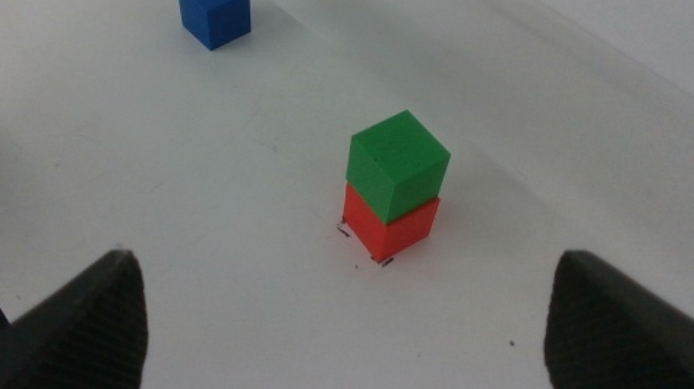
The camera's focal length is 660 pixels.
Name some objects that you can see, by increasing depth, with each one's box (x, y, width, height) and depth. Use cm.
green cube: [347, 111, 104, 114], 44.0 cm
red cube: [344, 183, 97, 79], 48.6 cm

